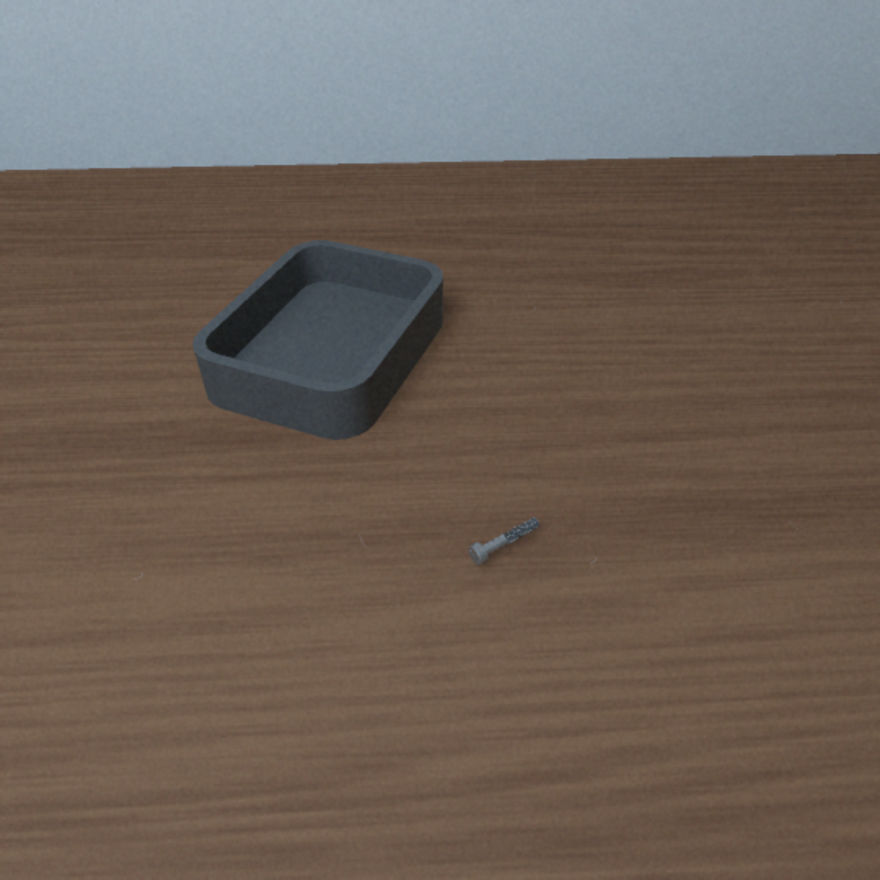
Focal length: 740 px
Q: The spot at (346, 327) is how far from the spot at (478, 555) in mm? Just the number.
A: 212
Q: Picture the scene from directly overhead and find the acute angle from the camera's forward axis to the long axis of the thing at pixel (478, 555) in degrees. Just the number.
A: 56
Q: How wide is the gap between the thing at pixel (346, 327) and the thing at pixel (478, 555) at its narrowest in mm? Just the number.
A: 108
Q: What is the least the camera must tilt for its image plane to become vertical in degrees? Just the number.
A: 43
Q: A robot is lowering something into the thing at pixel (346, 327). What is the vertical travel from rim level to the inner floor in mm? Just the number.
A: 29
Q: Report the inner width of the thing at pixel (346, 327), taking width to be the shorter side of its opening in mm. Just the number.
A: 101
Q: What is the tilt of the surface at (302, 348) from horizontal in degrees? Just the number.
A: 0
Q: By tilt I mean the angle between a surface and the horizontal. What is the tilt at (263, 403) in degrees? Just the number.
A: 90
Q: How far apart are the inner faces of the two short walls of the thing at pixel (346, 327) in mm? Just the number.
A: 137
